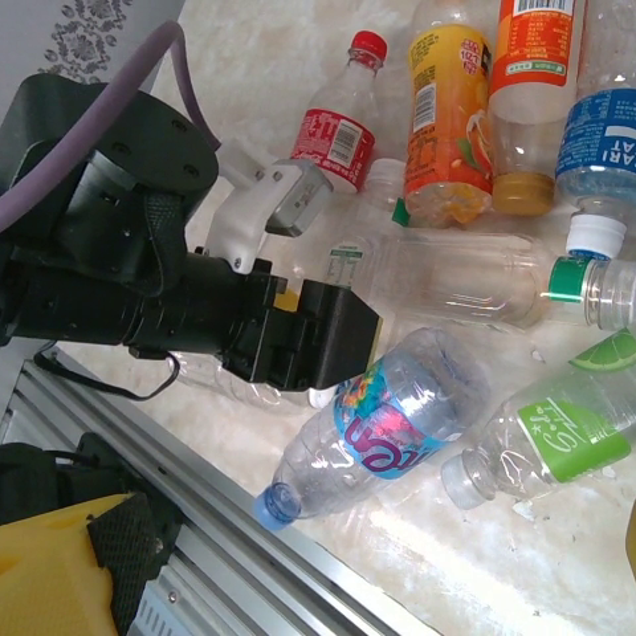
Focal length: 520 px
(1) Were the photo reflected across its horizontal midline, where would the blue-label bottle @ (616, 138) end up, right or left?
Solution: right
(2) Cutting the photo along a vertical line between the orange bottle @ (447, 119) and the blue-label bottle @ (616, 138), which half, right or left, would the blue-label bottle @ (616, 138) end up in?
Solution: right
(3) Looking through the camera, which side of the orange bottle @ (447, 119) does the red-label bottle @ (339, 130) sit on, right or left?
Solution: left
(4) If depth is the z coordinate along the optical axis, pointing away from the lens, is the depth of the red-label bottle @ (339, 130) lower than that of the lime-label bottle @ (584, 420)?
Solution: no
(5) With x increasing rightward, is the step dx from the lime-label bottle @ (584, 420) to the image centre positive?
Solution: no
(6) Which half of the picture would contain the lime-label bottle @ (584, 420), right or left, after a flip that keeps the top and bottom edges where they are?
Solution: left
